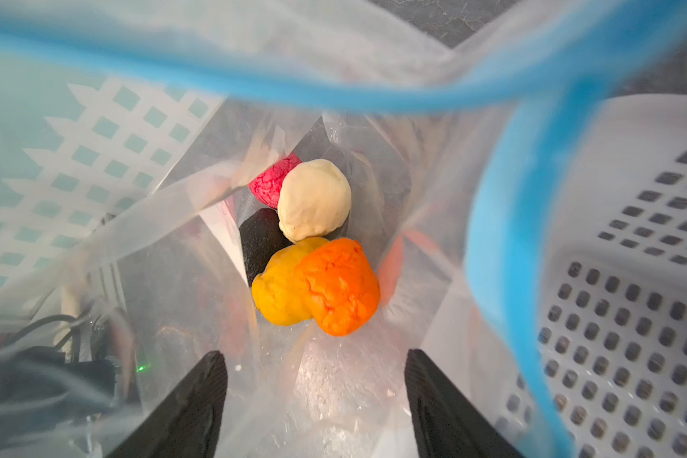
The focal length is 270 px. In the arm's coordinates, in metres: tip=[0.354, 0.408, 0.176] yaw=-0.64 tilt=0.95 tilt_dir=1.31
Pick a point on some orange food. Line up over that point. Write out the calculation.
Orange food: pixel (333, 276)
Where the gripper would land: (400, 349)
Error right in the image ≈ -0.017 m
Error up in the image ≈ 0.043 m
Image right, in the arm's axes = (cos(yaw), sin(yaw)) = (cos(-0.64), sin(-0.64)) = (0.802, -0.597)
Image up, in the arm's axes = (-sin(yaw), cos(yaw)) = (0.597, 0.802)
Move = error right × image right + error up × image up = -0.017 × (0.802, -0.597) + 0.043 × (0.597, 0.802) = (0.012, 0.045) m
New position = tip + move = (0.354, 0.408) + (0.012, 0.045) = (0.366, 0.453) m
Distance to move = √(0.012² + 0.045²) = 0.047 m
Lined up before the move (within 0.02 m)? 0.047 ≥ 0.02, so no
